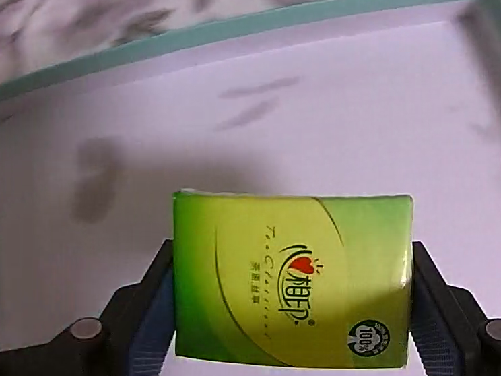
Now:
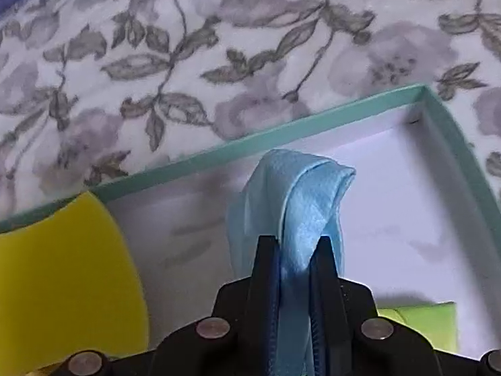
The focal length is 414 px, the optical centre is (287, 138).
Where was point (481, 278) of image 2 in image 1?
out of view
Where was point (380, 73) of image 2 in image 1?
out of view
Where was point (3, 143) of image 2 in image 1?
[4, 4]
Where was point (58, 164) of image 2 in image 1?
[78, 24]
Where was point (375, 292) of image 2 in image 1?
[438, 166]
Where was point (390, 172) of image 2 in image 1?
[448, 58]
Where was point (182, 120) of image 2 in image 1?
out of view
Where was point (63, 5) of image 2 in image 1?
out of view
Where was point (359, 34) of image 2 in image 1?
out of view
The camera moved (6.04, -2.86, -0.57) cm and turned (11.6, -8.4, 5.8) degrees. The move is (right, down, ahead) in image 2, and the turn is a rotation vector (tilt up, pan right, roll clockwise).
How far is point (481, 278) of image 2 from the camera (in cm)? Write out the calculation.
Match in image 1: out of view, so can't triangulate
Estimated depth ≈ 16.4 cm
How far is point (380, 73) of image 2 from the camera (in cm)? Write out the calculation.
Match in image 1: out of view, so can't triangulate
Estimated depth ≈ 23.5 cm
